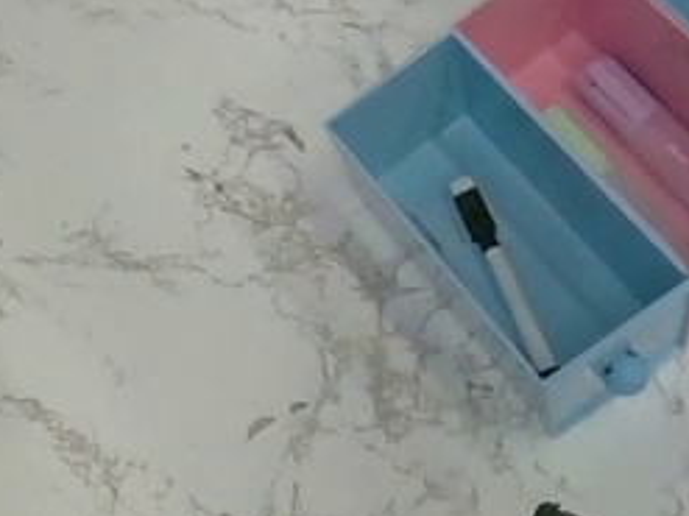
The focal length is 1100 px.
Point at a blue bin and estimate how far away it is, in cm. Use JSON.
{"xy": [609, 288], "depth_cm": 51.0}
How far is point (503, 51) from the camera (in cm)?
54.5
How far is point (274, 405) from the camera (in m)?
0.543
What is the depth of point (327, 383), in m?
0.539
